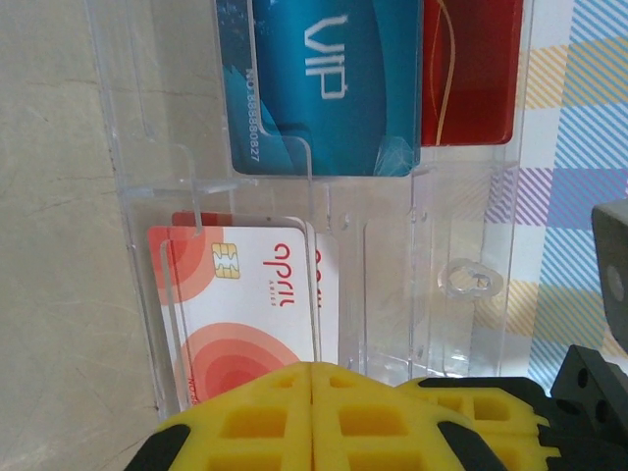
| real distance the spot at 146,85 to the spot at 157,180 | 3.1 centimetres |
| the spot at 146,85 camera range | 12.5 centimetres |
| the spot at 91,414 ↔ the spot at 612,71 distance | 69.3 centimetres |
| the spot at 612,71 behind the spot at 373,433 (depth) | 45.2 centimetres |
